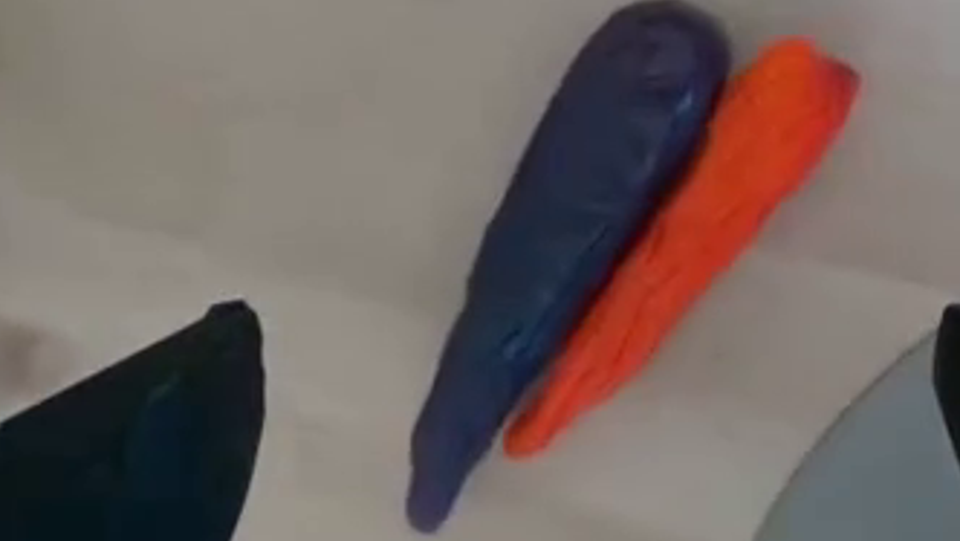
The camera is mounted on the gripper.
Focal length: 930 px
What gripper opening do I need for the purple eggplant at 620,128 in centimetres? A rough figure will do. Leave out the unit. 3
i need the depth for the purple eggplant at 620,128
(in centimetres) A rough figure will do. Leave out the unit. 23
